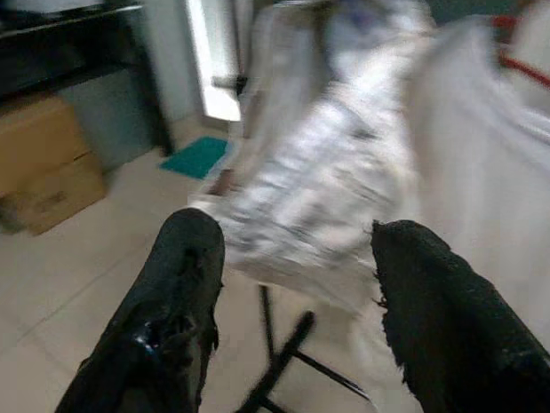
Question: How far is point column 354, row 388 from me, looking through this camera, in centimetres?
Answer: about 80.2 centimetres

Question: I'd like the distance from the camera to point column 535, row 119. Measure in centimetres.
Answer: about 26.6 centimetres

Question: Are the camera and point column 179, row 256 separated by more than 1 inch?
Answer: yes

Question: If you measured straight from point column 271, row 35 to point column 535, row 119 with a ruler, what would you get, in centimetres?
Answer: about 24.7 centimetres

